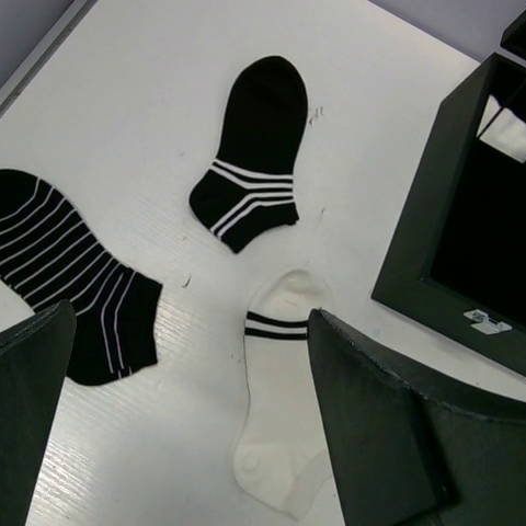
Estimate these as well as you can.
Determine whether the black box at (x=470, y=267) is within 60 centimetres of the end-effector fingertips.
Yep.
Distance the end effector must still advance to draw even with the white sock at (x=281, y=457) in cm?
1.8
For alignment with the white sock at (x=281, y=457), is a rightward move of the end effector required?
Yep.
